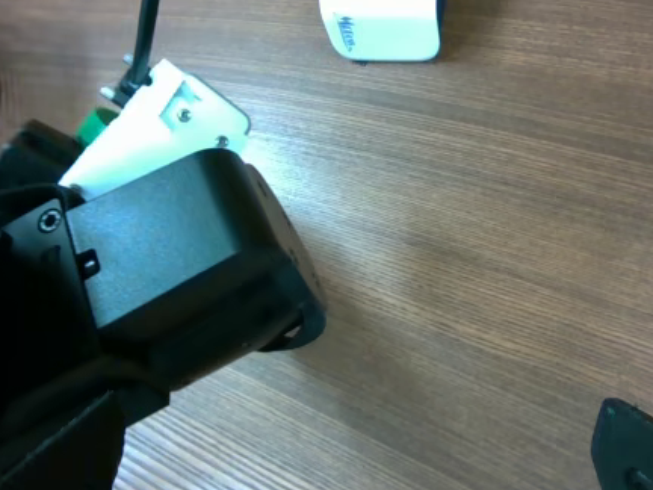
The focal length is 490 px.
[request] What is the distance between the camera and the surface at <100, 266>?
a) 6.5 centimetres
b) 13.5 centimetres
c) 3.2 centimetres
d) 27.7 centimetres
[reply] b)
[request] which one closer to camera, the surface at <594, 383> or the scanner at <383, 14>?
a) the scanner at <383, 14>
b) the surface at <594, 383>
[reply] b)
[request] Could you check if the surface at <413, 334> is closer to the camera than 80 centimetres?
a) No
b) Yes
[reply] b)
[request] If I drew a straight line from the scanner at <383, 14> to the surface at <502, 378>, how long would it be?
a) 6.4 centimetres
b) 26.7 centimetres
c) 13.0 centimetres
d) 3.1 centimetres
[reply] b)
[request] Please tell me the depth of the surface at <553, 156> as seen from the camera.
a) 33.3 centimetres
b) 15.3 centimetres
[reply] a)
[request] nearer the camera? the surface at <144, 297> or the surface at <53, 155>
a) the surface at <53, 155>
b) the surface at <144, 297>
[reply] b)
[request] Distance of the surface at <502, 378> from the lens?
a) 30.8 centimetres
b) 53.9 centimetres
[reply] a)
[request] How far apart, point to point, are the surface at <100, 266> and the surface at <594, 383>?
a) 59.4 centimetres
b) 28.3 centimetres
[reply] b)
